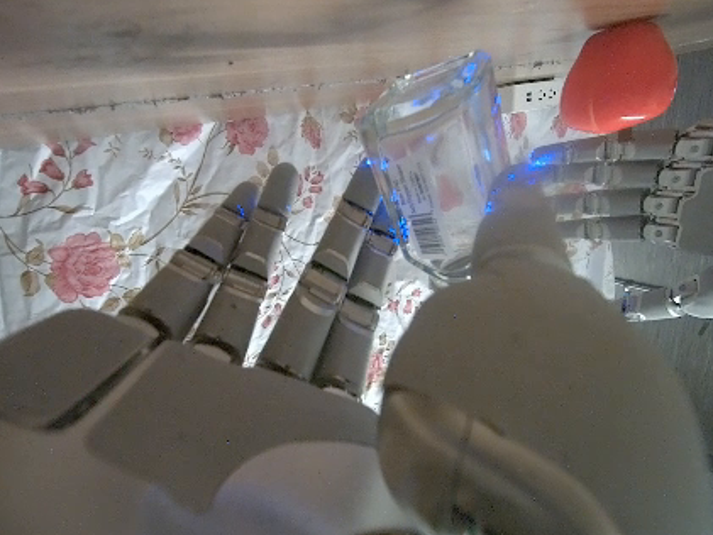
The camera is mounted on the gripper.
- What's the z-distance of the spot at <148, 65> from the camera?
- 5.7 in
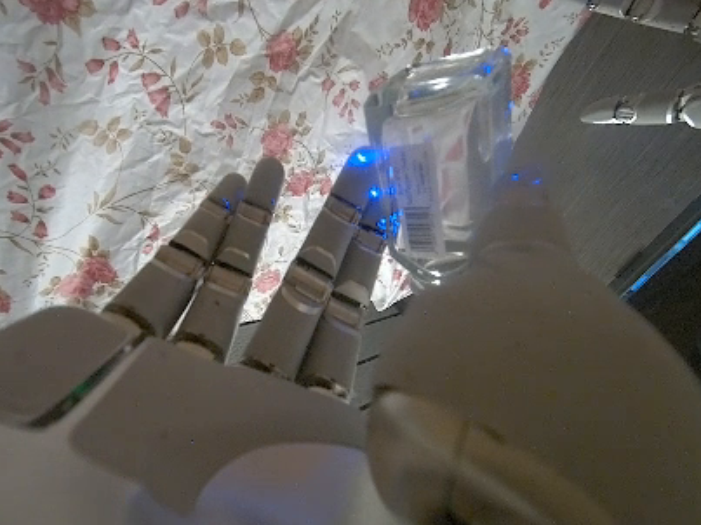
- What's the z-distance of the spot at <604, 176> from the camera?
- 70.7 in
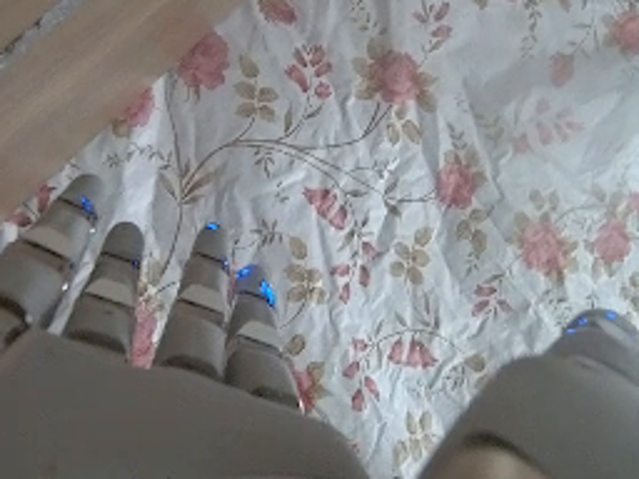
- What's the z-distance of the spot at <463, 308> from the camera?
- 24.8 in
